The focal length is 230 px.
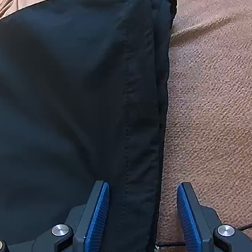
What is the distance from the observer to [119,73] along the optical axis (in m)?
0.146

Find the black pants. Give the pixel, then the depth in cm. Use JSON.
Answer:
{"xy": [43, 103], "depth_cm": 16.6}

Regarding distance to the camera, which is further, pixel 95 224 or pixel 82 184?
pixel 82 184

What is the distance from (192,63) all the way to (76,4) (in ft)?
0.387

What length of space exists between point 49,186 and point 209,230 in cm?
11.0

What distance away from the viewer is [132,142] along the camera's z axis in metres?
0.131

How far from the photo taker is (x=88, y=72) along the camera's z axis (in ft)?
0.507

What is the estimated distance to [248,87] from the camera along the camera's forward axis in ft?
0.442

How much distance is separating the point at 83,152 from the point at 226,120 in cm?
9.2

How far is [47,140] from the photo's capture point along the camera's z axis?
0.158 meters

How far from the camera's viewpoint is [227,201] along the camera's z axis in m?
0.124

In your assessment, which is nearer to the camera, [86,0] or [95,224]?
[95,224]

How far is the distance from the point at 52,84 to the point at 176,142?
9.7 centimetres

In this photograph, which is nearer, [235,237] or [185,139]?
[235,237]

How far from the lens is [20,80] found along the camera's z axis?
181 mm

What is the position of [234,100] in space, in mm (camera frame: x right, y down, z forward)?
(68, -17, 137)

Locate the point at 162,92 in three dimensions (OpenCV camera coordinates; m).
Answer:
(0.022, -0.020, 0.141)

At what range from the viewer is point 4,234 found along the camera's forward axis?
0.146m
